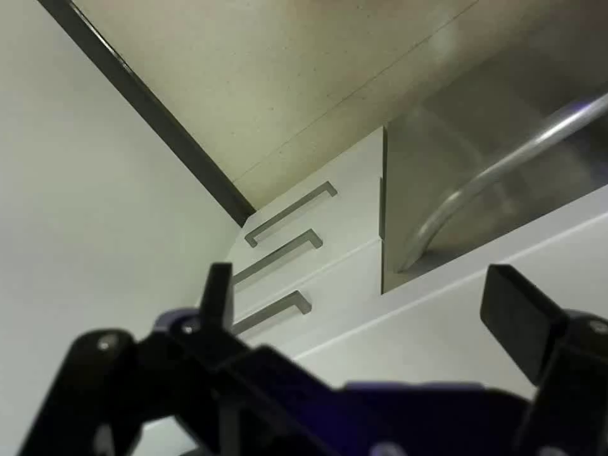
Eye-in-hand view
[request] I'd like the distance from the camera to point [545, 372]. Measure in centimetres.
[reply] ~9.5 cm
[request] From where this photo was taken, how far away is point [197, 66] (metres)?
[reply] ~1.185 m
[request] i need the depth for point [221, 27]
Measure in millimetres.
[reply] ~1120 mm
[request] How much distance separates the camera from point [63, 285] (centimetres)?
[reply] ~73.7 cm
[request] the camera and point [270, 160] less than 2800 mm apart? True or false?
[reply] True
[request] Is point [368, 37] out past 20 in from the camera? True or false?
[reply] True
